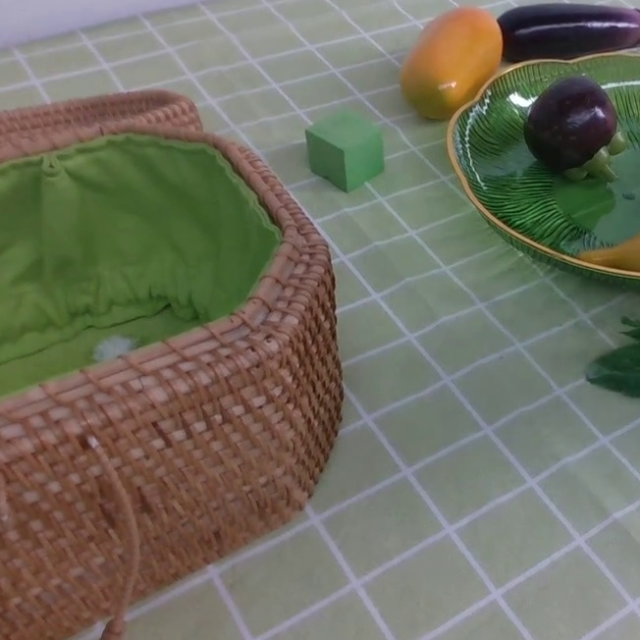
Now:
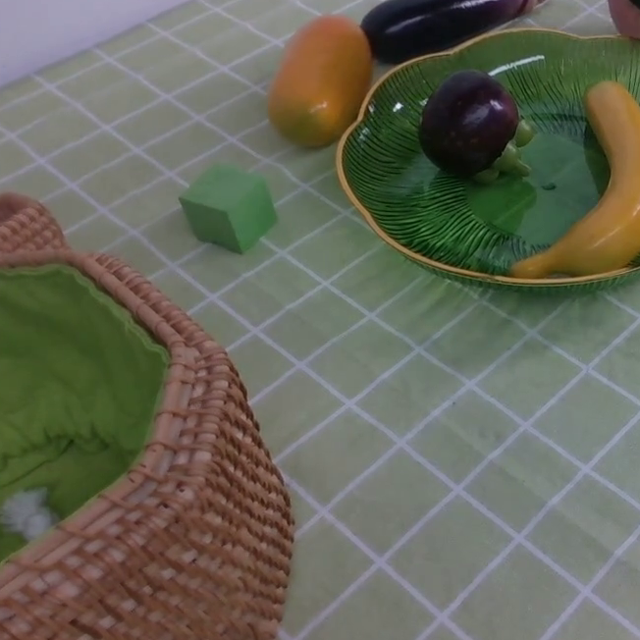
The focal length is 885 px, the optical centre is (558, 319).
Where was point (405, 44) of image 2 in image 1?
[530, 48]
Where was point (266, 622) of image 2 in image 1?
[299, 492]
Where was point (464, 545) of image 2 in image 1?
[482, 476]
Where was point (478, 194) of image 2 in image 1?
[564, 189]
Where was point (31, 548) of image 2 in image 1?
[138, 352]
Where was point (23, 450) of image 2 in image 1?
[130, 300]
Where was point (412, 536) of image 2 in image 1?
[438, 458]
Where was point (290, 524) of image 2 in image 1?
[337, 419]
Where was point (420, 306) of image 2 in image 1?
[490, 271]
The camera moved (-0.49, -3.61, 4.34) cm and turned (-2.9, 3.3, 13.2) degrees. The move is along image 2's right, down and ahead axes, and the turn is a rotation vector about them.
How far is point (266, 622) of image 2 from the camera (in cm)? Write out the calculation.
Match in image 1: (299, 492)
Lens distortion: small
Corrected for the turn = (299, 492) rotated by (2.9, -3.3, -13.2) degrees = (288, 509)
Shift in y = 509 − 622 = -113 px
Pixels from centre = 509 − 319 = 190 px
Depth = (focal length × move down − pixels from centre × move ahead) ÷ shift = (885 × (-3.61) − 190 × 4.34) ÷ (-113) = (-3194.85 − 824.6) ÷ (-113) = -4019.45 ÷ (-113) = 35.6 cm
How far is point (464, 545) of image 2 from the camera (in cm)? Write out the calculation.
Match in image 1: (482, 476)
Lens distortion: small
Corrected for the turn = (482, 476) rotated by (2.9, -3.3, -13.2) degrees = (464, 450)
Shift in y = 450 − 545 = -95 px
Pixels from centre = 450 − 319 = 131 px
Depth = (focal length × move down − pixels from centre × move ahead) ÷ shift = (885 × (-3.61) − 131 × 4.34) ÷ (-95) = (-3194.85 − 568.54) ÷ (-95) = -3763.39 ÷ (-95) = 39.6 cm
